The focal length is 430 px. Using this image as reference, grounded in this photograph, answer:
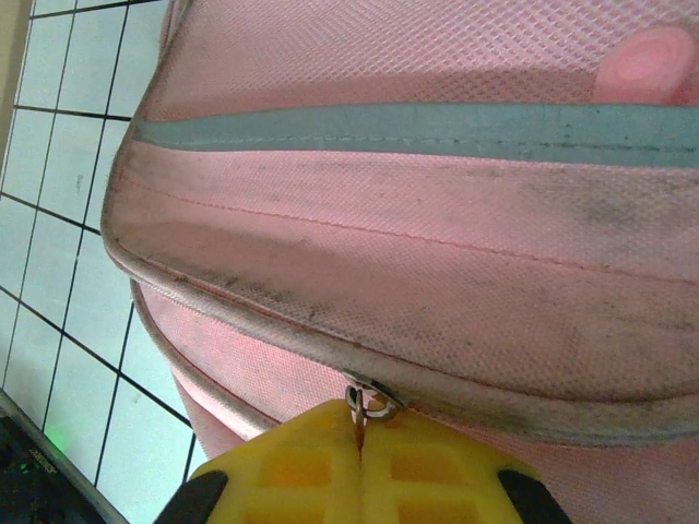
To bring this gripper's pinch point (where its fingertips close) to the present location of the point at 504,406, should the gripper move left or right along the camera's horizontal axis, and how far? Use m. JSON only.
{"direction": "right", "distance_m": 0.021}

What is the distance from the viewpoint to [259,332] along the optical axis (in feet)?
0.297

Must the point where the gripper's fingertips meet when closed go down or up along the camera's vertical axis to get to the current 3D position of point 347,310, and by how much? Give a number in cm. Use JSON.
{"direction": "up", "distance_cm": 2.6}

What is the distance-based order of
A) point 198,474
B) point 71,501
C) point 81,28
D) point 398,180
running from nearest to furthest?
point 198,474
point 398,180
point 71,501
point 81,28

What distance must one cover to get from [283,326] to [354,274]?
18 mm

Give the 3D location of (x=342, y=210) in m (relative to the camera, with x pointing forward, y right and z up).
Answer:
(0.099, -0.002, 0.013)

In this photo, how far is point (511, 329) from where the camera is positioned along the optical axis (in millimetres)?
70

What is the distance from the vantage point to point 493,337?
0.232 ft

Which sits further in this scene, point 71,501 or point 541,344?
point 71,501

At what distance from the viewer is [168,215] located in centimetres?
13.7

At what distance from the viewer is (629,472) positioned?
6.6cm

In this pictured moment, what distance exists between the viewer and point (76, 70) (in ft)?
1.364

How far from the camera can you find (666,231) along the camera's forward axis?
65 mm

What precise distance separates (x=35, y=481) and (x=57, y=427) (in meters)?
0.045

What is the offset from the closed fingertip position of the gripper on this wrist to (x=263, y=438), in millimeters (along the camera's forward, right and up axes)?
(-19, -17, 5)

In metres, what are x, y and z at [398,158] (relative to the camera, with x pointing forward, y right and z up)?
(0.093, 0.011, 0.023)

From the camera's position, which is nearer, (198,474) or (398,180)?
(198,474)

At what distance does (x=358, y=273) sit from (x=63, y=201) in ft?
1.407

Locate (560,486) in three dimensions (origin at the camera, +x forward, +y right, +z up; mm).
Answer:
(69, 34, -35)

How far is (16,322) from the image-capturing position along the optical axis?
1.475ft

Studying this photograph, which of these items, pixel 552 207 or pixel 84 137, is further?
pixel 84 137

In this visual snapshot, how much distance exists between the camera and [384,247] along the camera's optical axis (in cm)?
9.1

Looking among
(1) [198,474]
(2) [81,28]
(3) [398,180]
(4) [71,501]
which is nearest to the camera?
(1) [198,474]

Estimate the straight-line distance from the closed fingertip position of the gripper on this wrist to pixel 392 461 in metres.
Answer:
0.025

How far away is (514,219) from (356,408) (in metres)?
0.046
